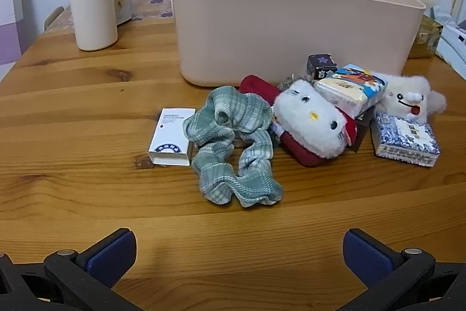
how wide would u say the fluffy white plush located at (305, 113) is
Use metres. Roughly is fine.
Somewhere near 0.04m.
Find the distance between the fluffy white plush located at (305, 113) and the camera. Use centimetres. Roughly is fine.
It's roughly 24cm from the lens.
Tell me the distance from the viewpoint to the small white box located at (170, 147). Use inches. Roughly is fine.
Looks like 10in.
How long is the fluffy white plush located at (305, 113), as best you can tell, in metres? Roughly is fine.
It measures roughly 0.07m.
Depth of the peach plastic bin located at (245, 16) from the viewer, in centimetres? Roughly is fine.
The camera is 28cm from the peach plastic bin located at (245, 16).
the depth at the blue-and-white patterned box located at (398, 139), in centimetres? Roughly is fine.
That's 27cm.
